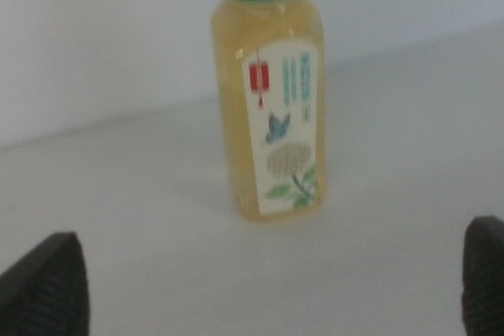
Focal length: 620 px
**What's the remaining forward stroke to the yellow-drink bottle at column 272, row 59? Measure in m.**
0.220

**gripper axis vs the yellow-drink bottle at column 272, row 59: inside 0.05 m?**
yes

